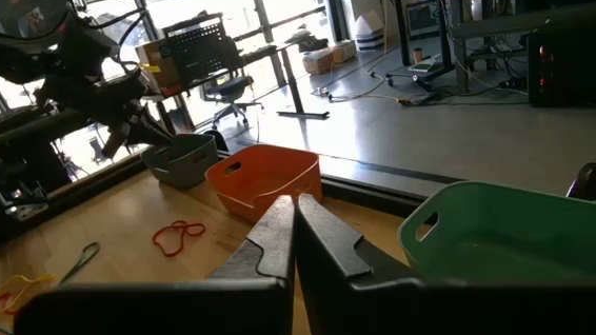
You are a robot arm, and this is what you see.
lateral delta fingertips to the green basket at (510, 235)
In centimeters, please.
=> Right by 18.7 centimetres.
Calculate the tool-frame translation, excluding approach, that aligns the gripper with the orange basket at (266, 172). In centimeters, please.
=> Left by 1.0 centimetres, down by 15.5 centimetres.
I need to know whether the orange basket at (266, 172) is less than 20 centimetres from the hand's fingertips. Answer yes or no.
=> No.
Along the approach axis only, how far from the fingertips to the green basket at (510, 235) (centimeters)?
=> 13.6 centimetres.
